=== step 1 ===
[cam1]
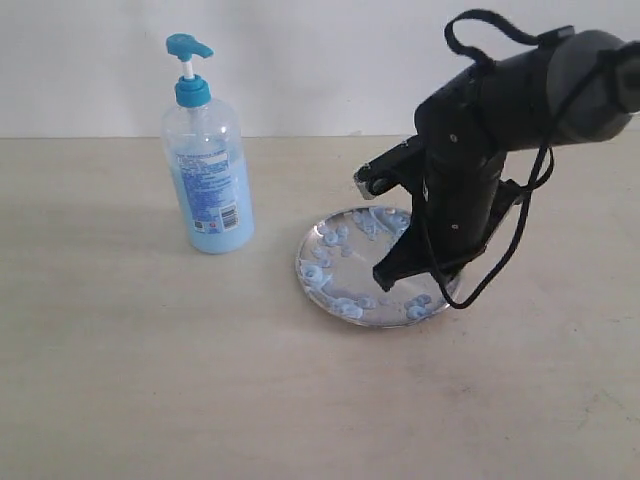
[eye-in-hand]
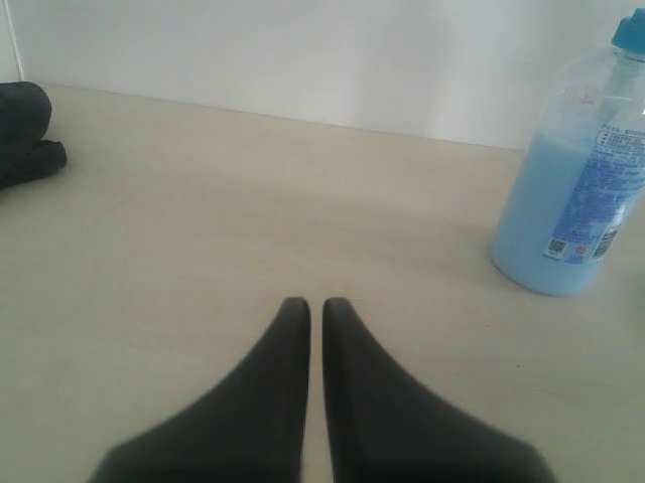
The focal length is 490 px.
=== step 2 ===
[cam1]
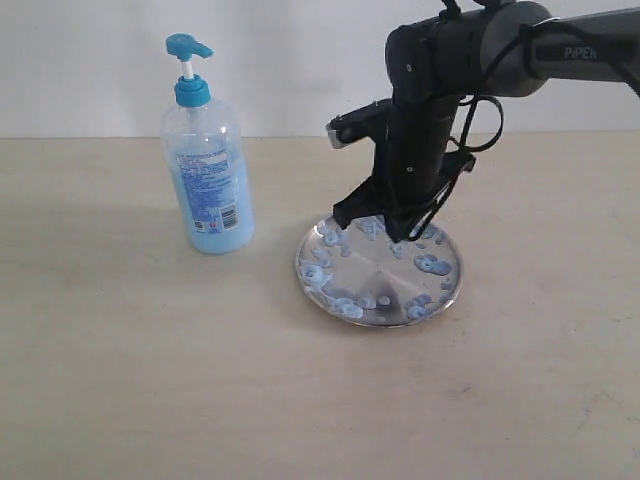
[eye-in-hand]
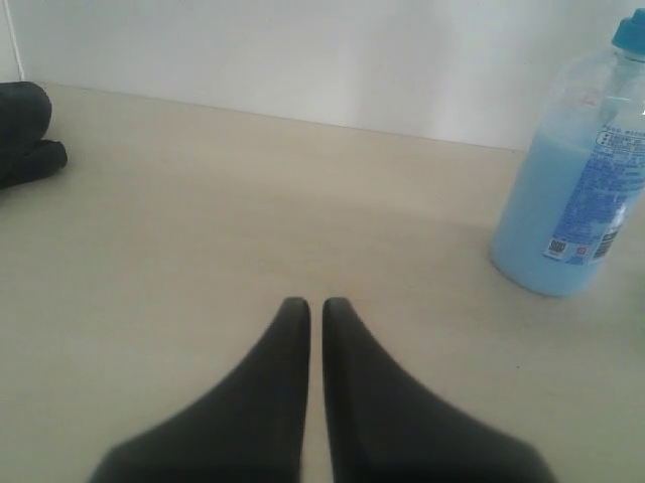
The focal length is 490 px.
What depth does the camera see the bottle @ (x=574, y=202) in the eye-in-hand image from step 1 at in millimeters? 365
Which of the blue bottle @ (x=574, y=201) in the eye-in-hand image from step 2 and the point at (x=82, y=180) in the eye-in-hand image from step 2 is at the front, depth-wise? blue bottle @ (x=574, y=201) in the eye-in-hand image from step 2
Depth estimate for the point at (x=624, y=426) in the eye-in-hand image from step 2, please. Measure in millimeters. 320
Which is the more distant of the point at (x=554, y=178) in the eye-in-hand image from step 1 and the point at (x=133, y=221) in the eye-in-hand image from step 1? point at (x=133, y=221) in the eye-in-hand image from step 1
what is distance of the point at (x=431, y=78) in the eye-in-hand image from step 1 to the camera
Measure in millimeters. 621
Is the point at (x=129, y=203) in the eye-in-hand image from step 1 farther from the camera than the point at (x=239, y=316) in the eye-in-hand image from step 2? Yep
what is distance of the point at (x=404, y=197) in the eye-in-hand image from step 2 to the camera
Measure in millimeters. 526
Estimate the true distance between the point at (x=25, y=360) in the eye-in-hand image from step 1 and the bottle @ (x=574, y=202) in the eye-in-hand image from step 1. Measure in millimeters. 386
